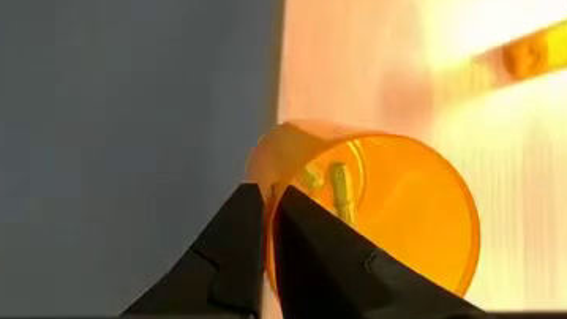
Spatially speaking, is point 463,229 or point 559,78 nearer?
point 463,229

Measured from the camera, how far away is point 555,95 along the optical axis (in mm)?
293

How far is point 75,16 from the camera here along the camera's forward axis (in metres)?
0.306

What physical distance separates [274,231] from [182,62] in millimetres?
267

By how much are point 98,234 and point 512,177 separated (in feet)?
0.740

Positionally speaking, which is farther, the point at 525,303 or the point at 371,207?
the point at 525,303

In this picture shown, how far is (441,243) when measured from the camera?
0.431ft

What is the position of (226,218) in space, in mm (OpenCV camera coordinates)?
(-10, 10, 89)

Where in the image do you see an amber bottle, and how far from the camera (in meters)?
(563, 37), 0.255 meters

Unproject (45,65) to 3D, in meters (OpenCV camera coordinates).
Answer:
(-0.144, -0.056, 0.294)

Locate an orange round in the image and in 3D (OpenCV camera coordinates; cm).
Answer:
(378, 215), at (2.4, 1.4, 13.6)

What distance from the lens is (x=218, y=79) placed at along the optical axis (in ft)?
1.156

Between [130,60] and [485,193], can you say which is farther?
[130,60]

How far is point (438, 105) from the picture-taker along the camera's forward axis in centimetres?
24.7

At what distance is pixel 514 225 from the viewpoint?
260 millimetres

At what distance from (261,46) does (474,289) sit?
21.8cm

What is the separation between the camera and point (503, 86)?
27.3 centimetres

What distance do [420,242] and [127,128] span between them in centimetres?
22.8

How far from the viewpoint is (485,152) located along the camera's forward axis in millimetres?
258
